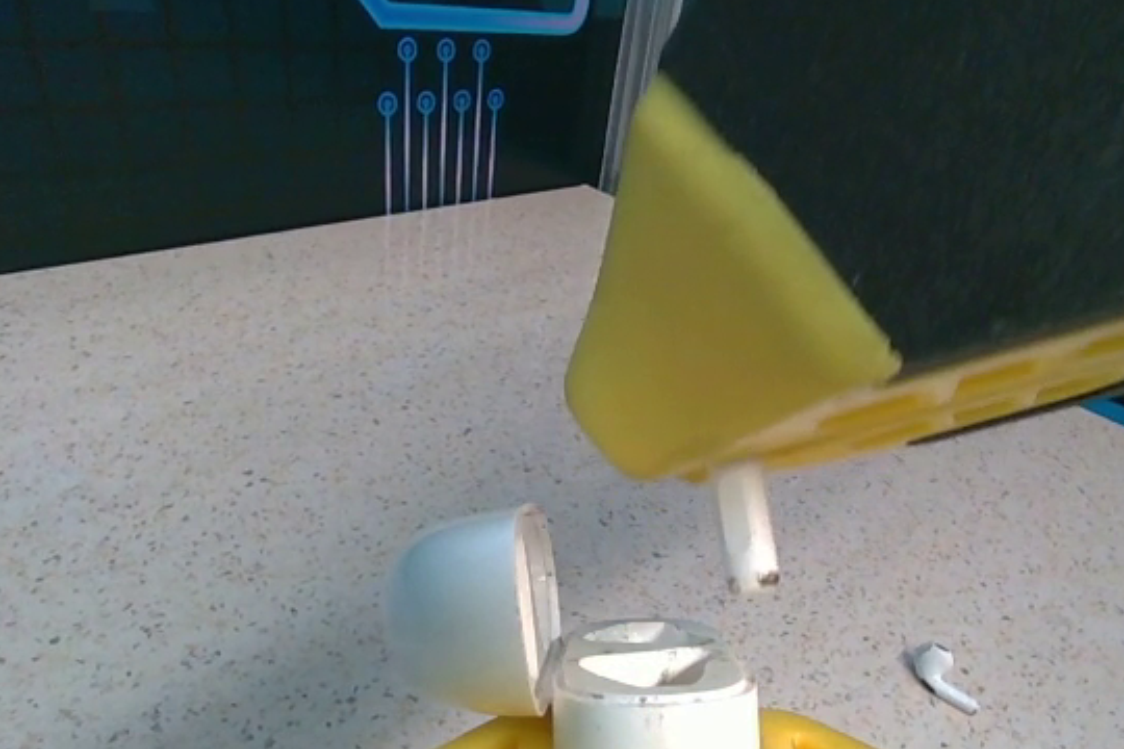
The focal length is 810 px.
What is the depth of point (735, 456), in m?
0.084
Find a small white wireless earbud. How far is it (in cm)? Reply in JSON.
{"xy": [931, 662], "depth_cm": 33.7}
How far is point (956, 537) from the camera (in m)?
0.432
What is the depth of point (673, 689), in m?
0.075
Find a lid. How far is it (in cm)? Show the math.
Location: (473, 600)
Endpoints: (462, 518), (484, 712)
Apparent size = √((484 − 462)² + (712 − 518)²) = 195 px
Real size ≈ 2.0 cm
Depth = focal length × real size / apparent size = 810 × 2.0 / 195 = 8.3 cm
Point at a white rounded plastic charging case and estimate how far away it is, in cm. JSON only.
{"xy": [654, 720], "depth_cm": 7.1}
